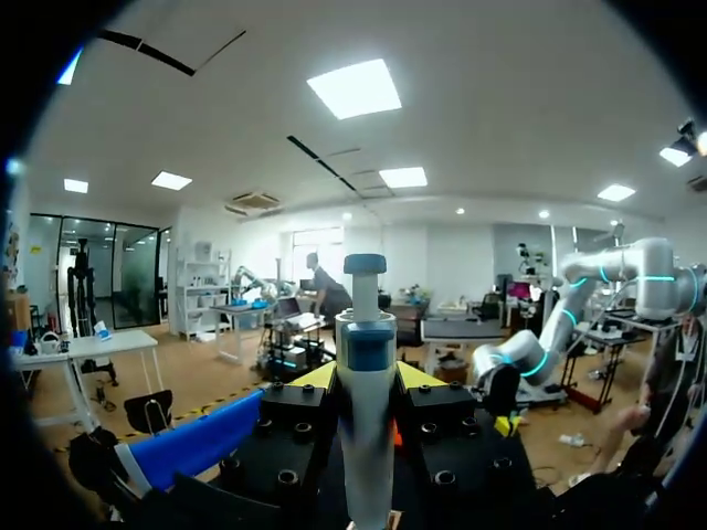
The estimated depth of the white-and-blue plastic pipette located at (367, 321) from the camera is 10.0 cm.
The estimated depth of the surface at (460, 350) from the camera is 306.5 cm.
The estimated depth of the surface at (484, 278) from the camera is 487.7 cm.
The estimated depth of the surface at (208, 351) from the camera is 293.7 cm.
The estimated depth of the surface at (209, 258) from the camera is 393.7 cm.
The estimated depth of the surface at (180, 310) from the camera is 342.5 cm.
